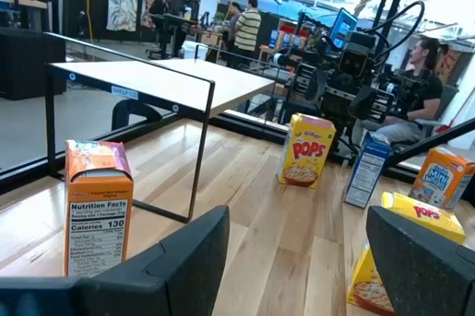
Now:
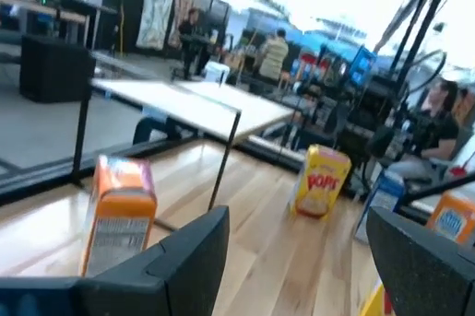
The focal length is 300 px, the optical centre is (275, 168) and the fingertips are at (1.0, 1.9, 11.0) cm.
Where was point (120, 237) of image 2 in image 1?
[98, 221]
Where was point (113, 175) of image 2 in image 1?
[83, 158]
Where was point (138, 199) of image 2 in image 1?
[112, 179]
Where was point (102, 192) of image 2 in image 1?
[72, 175]
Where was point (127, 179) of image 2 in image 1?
[99, 160]
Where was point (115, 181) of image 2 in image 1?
[86, 163]
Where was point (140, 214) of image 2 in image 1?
[117, 195]
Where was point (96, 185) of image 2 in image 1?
[67, 170]
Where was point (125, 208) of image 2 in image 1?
[99, 191]
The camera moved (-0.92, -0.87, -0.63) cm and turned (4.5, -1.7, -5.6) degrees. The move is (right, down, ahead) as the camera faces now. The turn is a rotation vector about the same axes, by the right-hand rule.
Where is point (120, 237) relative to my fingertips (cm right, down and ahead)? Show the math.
Same point in image 1: (98, 221)
Lens distortion: small
Corrected for the turn = (98, 221) rotated by (-4.5, 1.7, 5.6) degrees = (102, 227)
Disparity in x = 102 - 120 = -18 px
Pixels from centre = 102 - 275 = -173 px
Depth = (focal length × move right - pixels from centre × move ahead) / disparity = (300 × (-0.92) - (-173) × (-0.63)) / (-18) = (-276 - 108.99) / (-18) = -384.99 / (-18) = 21.4 cm
Right of the camera ≈ -11.2 cm
Down from the camera ≈ 5.0 cm
Offset = (right, down, depth) - fingertips = (-11.2, 5.0, 21.4) - (1.0, 1.9, 11.0) = (-12.2, 3.1, 10.4) cm
Between the fingers? no
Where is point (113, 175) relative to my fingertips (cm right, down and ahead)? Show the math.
Same point in image 1: (83, 158)
Lens distortion: small
Corrected for the turn = (83, 158) rotated by (-4.5, 1.7, 5.6) degrees = (96, 164)
Disparity in x = 96 - 113 = -17 px
Pixels from centre = 96 - 275 = -179 px
Depth = (focal length × move right - pixels from centre × move ahead) / disparity = (300 × (-0.92) - (-179) × (-0.63)) / (-17) = (-276 - 112.77) / (-17) = -388.77 / (-17) = 22.9 cm
Right of the camera = (x - centre x) × depth / focal length = (113 - 275) × 22.9 / 300 = -12.4 cm
Down from the camera = (y - centre y) × depth / focal length = (175 - 168) × 22.9 / 300 = 0.5 cm
Offset = (right, down, depth) - fingertips = (-12.4, 0.5, 22.9) - (1.0, 1.9, 11.0) = (-13.4, -1.4, 11.9) cm
Between the fingers? no
